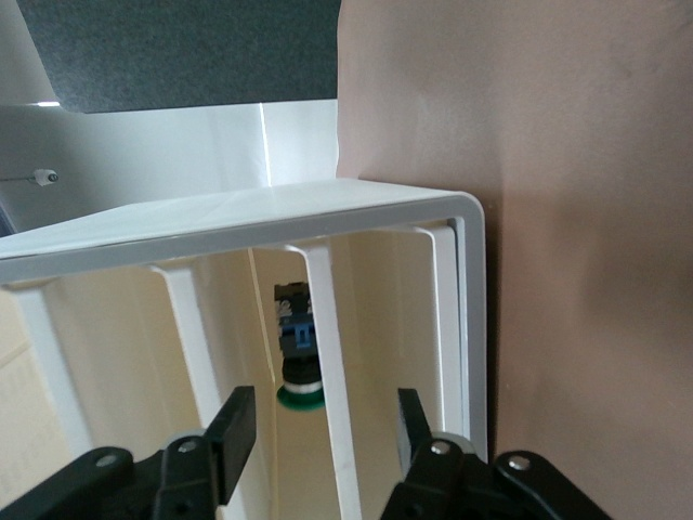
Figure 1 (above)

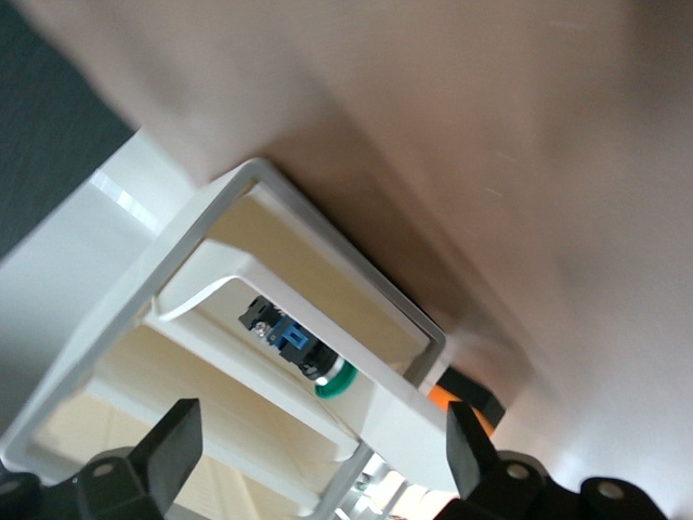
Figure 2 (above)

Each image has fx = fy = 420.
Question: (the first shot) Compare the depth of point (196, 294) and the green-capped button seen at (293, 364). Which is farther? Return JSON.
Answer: {"answer": "green-capped button seen at (293, 364)"}

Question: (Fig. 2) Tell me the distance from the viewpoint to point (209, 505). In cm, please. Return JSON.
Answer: {"answer_cm": 41.1}

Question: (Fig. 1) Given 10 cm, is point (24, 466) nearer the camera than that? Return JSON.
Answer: {"answer": false}

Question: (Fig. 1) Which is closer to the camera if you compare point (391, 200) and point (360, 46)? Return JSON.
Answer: {"answer": "point (391, 200)"}

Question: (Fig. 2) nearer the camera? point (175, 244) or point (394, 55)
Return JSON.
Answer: {"answer": "point (394, 55)"}

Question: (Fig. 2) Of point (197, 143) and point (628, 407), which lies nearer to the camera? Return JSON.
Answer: {"answer": "point (628, 407)"}

